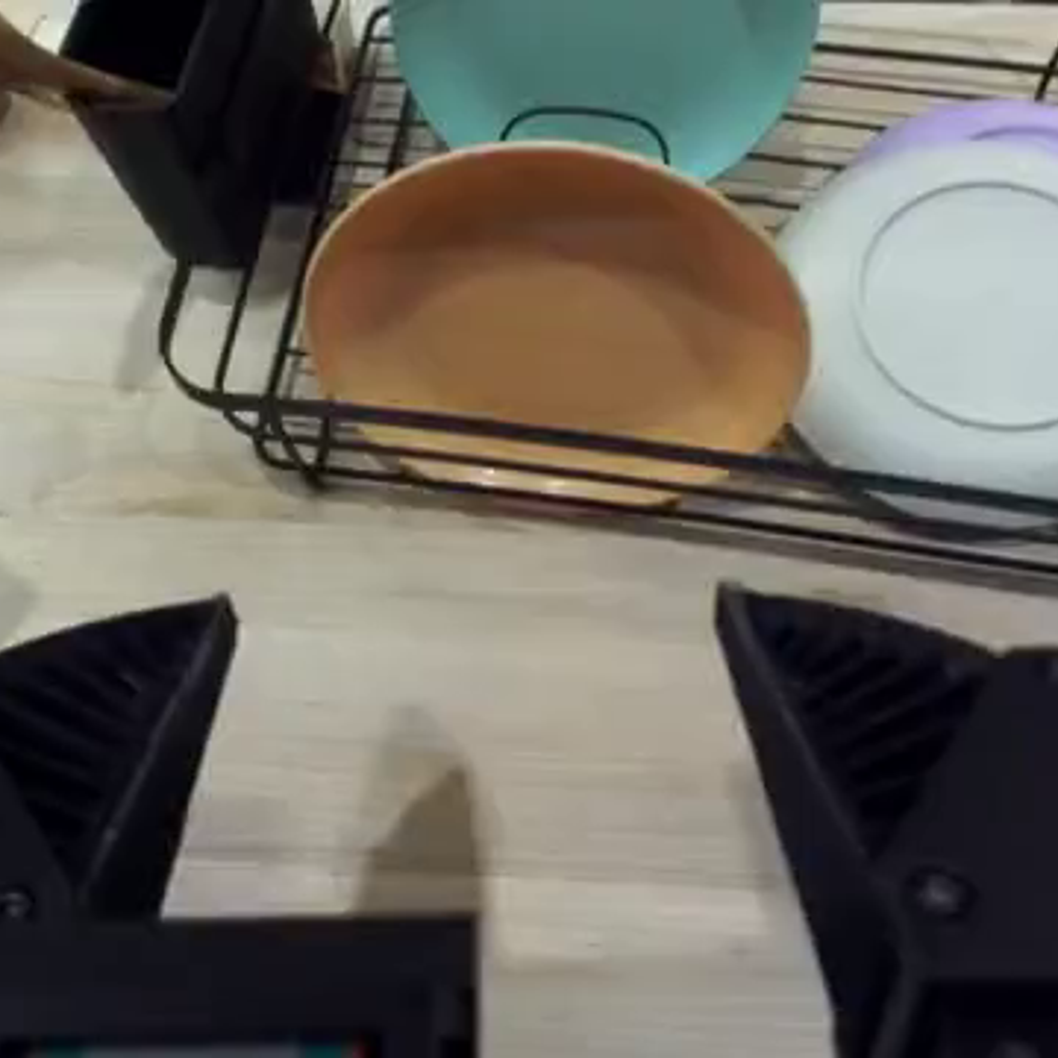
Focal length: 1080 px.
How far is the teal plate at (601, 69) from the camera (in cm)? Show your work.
Physical size ≈ 17.0 cm
Edges: (407, 91), (797, 91)
Size in the image = 797 − 407 = 390 px
Depth = focal length × physical size ÷ size in the image = 1080 × 17.0 ÷ 390 = 47.1 cm
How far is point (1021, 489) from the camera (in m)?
0.412
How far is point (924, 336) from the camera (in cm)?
42.6
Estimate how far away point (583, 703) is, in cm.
42.2
